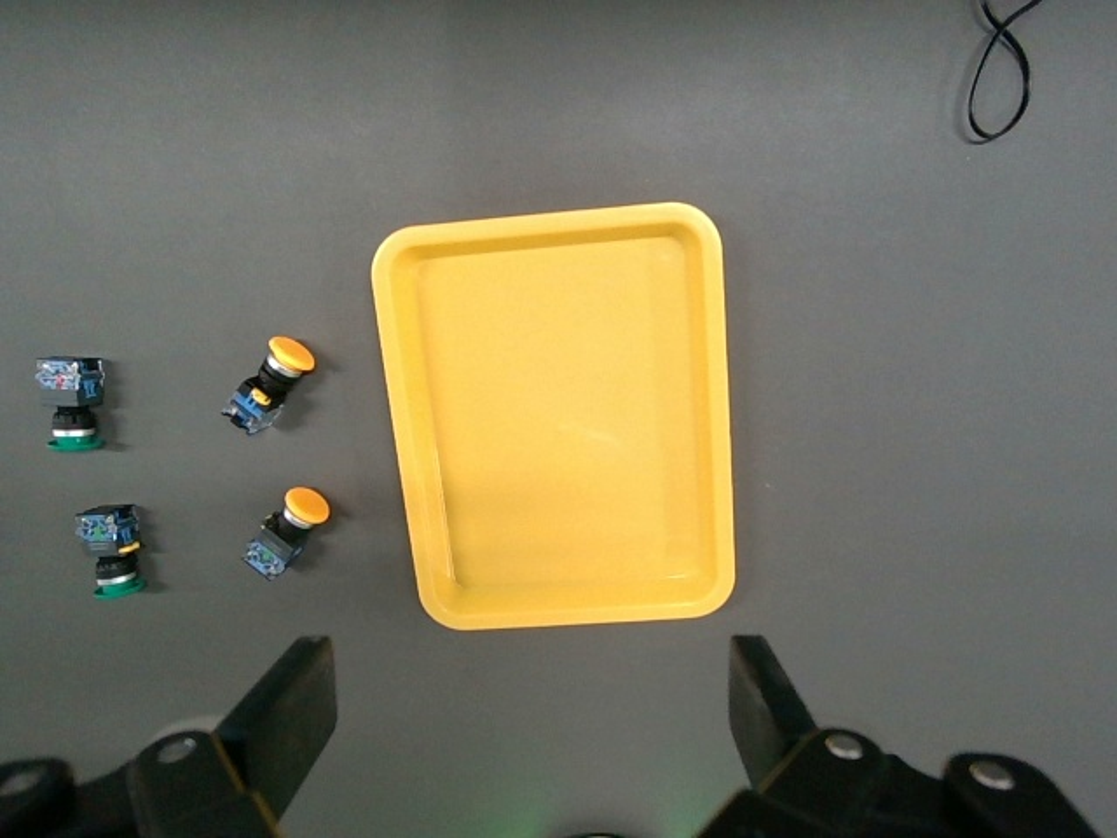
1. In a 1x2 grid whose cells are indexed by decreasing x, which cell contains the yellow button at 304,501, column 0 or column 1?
Column 1.
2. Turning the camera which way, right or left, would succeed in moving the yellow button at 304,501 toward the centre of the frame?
Left.
